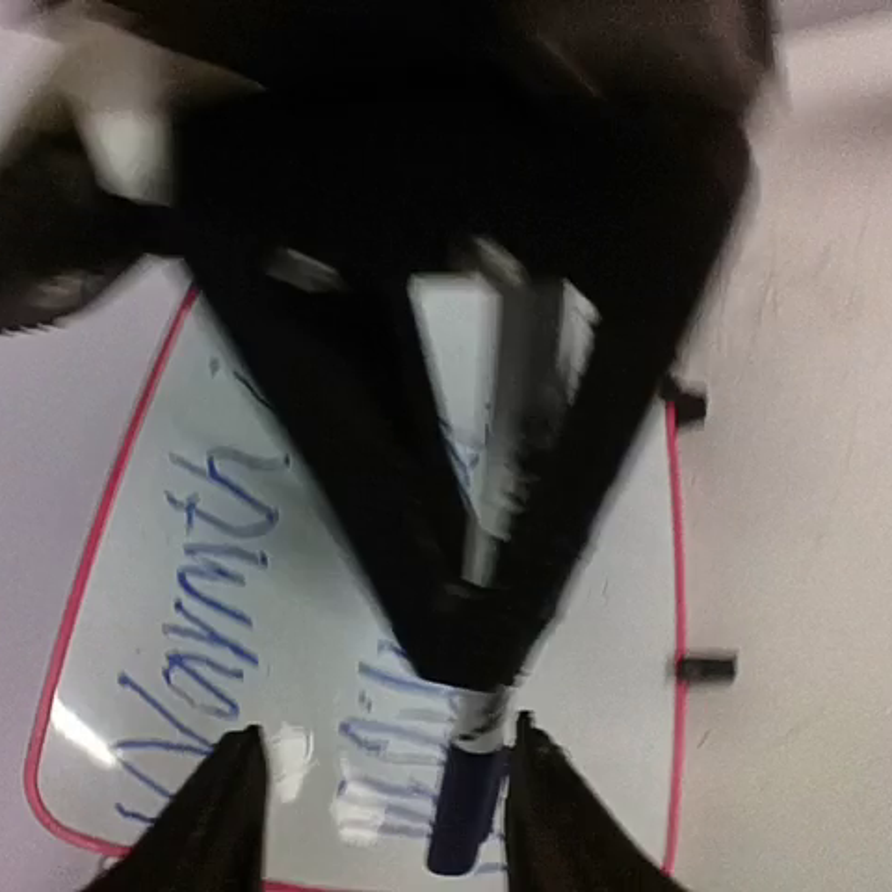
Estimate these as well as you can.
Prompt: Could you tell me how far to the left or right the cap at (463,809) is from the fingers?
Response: Right: 13 millimetres

